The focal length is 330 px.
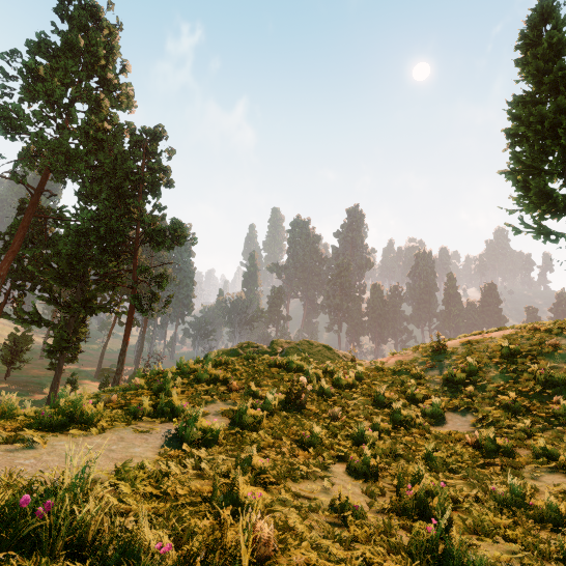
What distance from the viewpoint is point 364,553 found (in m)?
2.90

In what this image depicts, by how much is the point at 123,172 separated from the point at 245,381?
3019 centimetres

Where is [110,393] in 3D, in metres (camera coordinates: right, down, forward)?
(-5.40, 3.42, 10.40)

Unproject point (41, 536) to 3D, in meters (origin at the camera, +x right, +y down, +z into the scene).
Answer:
(-1.38, 1.44, 1.94)

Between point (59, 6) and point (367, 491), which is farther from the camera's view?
point (59, 6)

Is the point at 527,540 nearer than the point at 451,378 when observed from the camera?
Yes

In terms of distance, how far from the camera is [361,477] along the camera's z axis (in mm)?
5042

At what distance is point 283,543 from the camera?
2801 mm

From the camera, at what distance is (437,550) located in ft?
9.89

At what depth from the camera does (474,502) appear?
4.83 meters

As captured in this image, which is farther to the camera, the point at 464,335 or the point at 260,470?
the point at 464,335

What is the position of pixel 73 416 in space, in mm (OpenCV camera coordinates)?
(-3262, 2052, 5174)

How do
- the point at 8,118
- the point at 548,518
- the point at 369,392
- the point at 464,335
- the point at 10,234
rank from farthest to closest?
1. the point at 10,234
2. the point at 8,118
3. the point at 464,335
4. the point at 369,392
5. the point at 548,518

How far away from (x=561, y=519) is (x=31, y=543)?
5.51 m

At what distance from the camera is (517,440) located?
24.0ft

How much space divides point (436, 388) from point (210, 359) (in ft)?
24.8

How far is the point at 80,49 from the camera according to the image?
98.9 ft

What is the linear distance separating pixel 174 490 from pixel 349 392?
7.85 metres

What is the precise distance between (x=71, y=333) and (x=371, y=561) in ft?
147

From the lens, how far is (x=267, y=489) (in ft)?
13.1

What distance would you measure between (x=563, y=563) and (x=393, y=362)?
36.6 feet

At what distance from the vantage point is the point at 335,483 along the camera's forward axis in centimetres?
472

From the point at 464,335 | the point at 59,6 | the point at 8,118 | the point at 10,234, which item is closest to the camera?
the point at 464,335
